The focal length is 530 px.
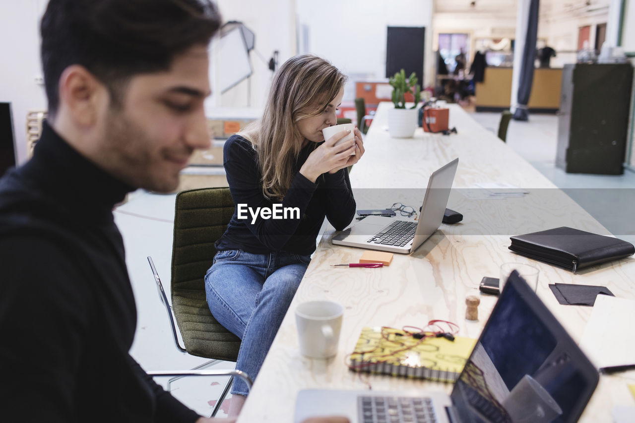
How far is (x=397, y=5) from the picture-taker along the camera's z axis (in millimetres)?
10516

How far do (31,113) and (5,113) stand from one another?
1.18 m

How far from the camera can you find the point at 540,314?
0.78 m

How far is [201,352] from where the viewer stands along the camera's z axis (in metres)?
1.61

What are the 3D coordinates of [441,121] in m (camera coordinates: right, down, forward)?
(0.90, -0.65, 3.86)

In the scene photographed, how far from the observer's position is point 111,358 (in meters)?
0.74

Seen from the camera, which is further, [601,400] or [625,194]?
[625,194]

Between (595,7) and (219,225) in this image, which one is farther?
(595,7)

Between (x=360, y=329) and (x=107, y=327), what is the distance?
1.82ft

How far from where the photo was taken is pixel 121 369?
2.49 ft

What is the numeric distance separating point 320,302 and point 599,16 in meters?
15.2

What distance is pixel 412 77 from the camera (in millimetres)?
3930

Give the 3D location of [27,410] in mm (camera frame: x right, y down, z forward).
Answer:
(-335, 229, 616)

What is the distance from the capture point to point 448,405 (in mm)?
870

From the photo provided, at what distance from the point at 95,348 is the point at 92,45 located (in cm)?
40

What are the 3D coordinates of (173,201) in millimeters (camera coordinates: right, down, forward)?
(-1329, -96, 4941)

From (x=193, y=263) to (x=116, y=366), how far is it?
47.0 inches

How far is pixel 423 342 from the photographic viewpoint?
41.4 inches

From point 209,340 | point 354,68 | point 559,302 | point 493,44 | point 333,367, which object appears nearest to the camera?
point 333,367

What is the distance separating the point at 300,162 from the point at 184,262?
0.55m

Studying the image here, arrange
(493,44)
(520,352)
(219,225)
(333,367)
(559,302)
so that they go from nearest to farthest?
(520,352) < (333,367) < (559,302) < (219,225) < (493,44)

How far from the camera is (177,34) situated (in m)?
0.72

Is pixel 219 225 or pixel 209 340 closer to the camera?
pixel 209 340
